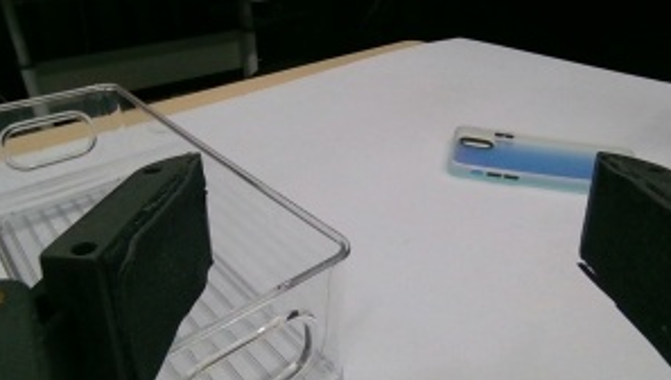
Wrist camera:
- Compute the depth of the bin at <236, 258> in camera coordinates. Round it.
- 0.29 m
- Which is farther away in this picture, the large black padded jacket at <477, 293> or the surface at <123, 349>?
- not in this picture
- Where in the image do you see any case, and how far from the camera (in metres)?
- <532, 159>, 0.40 m
